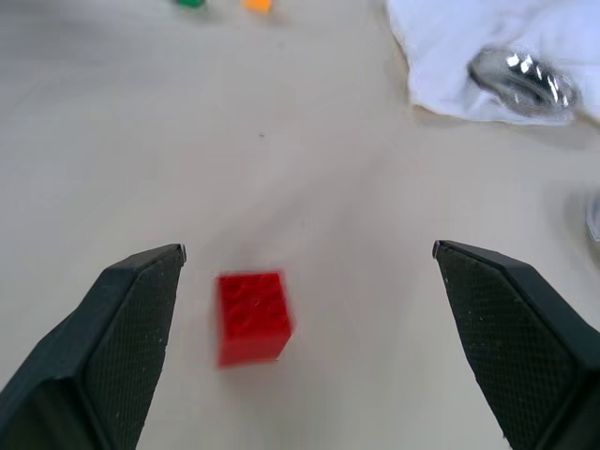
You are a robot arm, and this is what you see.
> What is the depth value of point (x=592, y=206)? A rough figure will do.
0.33 metres
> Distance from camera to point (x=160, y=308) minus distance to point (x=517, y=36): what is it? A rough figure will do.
-0.43 metres
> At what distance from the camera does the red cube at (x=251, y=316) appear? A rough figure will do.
0.16 metres
